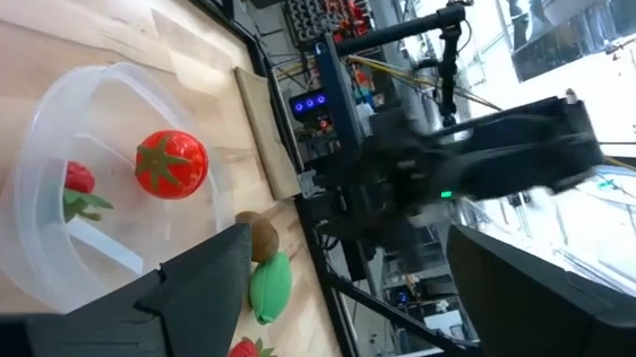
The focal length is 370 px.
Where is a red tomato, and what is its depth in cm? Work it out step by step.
Pixel: (171, 163)
Edges: (136, 164), (207, 164)
Apparent span = 207 − 136 = 71 px
True span ≈ 4.9 cm
Distance = focal length × true span / apparent span = 370 × 4.9 / 71 = 25.5 cm
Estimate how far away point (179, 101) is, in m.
0.405
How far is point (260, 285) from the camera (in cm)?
38.7
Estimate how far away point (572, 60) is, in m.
3.148
